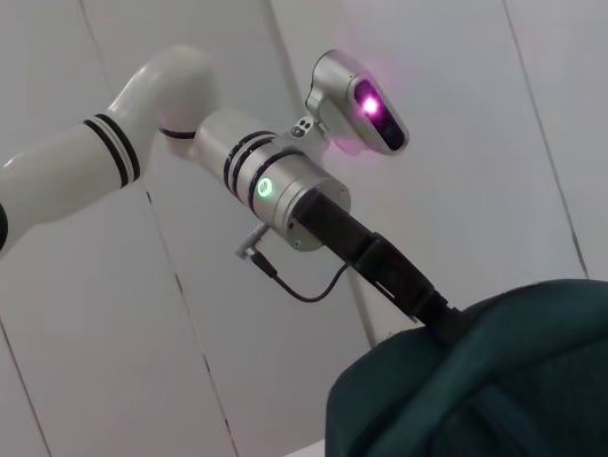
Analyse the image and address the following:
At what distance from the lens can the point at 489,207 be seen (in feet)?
2.86

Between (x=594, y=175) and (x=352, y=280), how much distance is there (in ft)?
2.62

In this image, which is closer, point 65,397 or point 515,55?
point 515,55

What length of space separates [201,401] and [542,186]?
35.45 inches

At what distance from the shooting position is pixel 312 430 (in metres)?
1.47

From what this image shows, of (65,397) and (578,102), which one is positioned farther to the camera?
(65,397)

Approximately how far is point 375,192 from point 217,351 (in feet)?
1.64

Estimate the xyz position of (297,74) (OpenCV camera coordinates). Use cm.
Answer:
(-1.2, -29.2, 132.7)

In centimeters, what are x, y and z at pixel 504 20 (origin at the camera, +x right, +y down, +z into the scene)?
(21.2, -22.0, 73.8)

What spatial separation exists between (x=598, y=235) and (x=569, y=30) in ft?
0.68

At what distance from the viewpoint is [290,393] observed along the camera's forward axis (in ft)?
4.77

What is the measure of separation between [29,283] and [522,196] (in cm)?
94.4

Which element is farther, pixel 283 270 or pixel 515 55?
pixel 283 270

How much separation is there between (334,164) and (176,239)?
34.8cm

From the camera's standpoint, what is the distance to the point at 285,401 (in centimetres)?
145.2

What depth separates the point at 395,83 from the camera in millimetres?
984

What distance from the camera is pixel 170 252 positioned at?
137.4cm

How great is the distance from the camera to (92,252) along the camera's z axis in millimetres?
1346

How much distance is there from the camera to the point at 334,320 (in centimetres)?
145.1

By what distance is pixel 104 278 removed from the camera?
1.36 m

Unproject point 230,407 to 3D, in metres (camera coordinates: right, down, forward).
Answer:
(-0.152, 0.369, 1.433)
